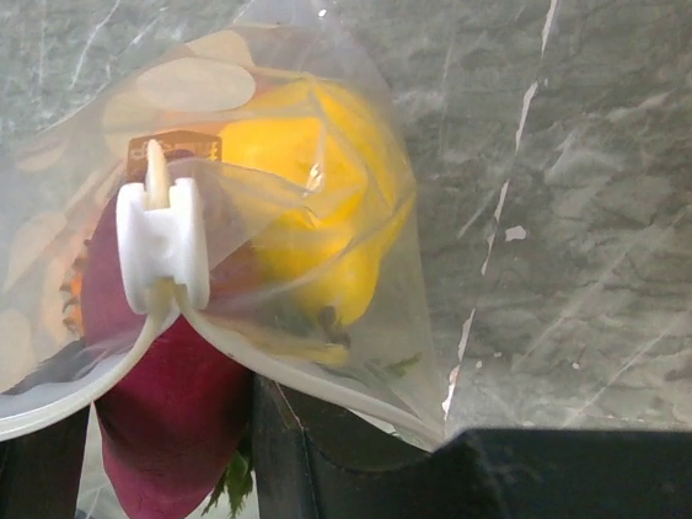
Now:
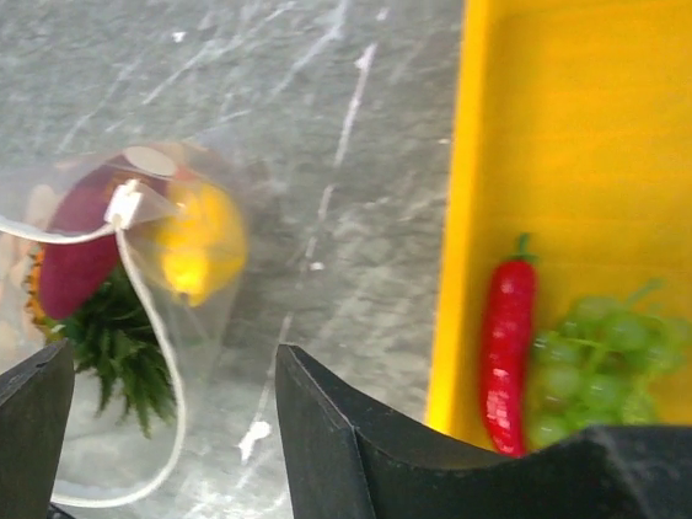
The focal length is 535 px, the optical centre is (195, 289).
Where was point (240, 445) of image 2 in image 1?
hidden
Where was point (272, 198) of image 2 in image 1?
[418, 121]
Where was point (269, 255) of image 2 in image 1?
[425, 218]
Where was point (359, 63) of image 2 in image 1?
out of view
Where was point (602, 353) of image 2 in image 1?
out of view
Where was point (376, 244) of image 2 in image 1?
[638, 186]
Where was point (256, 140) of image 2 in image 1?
[379, 21]
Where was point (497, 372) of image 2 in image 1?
out of view
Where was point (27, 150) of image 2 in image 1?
[31, 90]
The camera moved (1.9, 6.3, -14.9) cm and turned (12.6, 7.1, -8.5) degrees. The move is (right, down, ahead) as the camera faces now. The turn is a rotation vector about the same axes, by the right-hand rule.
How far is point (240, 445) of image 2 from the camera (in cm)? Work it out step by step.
Same point in image 1: hidden, so can't triangulate
Estimated depth ≈ 39.2 cm
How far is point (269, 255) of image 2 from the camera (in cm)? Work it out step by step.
Same point in image 1: (425, 218)
Lens distortion: small
Corrected for the turn = (425, 218) rotated by (-12.6, -7.1, 8.5) degrees = (349, 365)
Shift in y = 365 - 255 = 110 px
Pixels from centre = 365 - 289 = 76 px
Depth = (focal length × move down - pixels from centre × move ahead) / shift = (535 × 6.3 - 76 × (-14.9)) / 110 = (3370.5 - (-1132.4)) / 110 = 4502.9 / 110 = 40.9 cm
